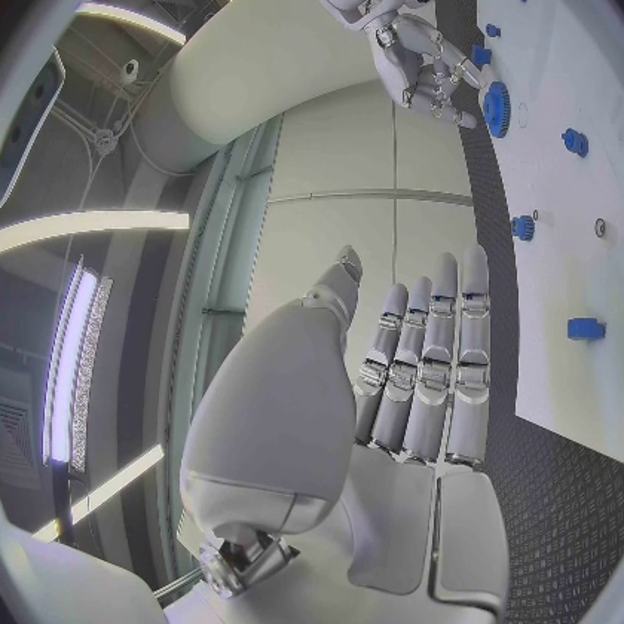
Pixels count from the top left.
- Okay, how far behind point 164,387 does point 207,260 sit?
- ~1.0 ft.
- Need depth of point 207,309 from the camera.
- ~6.0 ft.
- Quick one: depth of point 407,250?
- ~3.0 ft.
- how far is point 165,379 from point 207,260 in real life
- ~3.1 ft.
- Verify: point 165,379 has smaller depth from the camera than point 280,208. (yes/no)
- No.
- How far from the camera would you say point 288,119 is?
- ~4.5 ft.
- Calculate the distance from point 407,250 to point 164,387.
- ~6.6 ft.
